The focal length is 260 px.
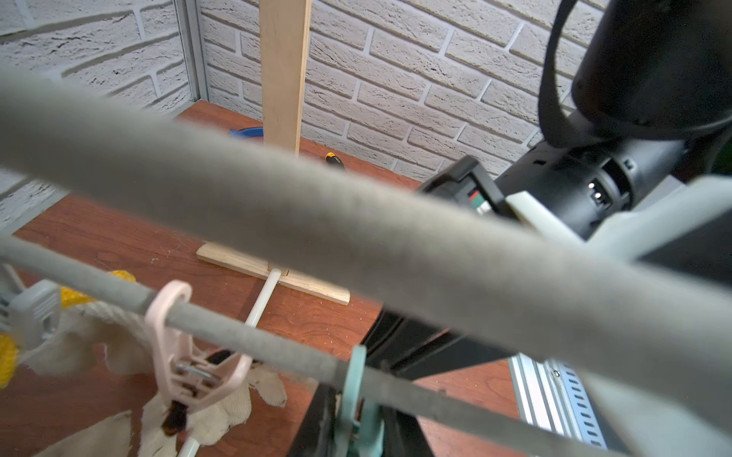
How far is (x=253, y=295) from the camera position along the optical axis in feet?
1.167

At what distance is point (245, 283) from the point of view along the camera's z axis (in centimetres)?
36.2

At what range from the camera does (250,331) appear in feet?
0.259

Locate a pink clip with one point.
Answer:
[185,356]

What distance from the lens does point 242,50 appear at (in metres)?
0.576

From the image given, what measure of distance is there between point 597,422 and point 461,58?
0.632 meters

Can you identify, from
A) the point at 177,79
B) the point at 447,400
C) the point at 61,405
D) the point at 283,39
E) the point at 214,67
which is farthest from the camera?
the point at 214,67

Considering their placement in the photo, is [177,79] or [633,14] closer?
[633,14]

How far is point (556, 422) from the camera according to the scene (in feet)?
1.225

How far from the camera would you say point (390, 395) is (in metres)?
0.074

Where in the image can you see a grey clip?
[31, 313]

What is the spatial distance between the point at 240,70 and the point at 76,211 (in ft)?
1.414

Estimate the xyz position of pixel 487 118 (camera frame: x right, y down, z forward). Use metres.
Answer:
(0.286, -0.248, 0.577)

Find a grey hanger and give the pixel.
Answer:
(277, 347)

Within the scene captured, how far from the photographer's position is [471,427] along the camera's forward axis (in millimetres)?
70

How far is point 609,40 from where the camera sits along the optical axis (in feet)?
0.316

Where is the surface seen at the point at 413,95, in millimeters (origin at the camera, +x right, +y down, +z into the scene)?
(117, -295, 572)

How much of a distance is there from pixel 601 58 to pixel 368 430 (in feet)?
0.504

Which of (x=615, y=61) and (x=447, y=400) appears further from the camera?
(x=615, y=61)

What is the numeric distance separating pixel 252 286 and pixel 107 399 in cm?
16.9
